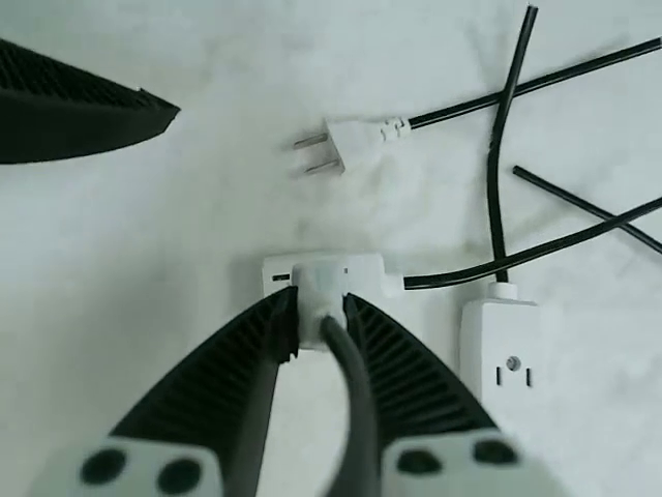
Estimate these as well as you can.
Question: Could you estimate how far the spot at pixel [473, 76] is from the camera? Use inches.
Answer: Looks like 9.3 in.

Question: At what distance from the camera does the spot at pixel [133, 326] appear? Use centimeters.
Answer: It's about 19.4 cm away.

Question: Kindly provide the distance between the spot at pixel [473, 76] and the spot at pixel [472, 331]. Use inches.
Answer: Close to 5.0 in.

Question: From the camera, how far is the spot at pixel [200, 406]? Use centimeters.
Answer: 9.0 cm, roughly.

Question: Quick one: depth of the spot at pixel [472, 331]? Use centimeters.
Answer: 20.0 cm.

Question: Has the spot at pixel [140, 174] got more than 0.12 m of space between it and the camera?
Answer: yes

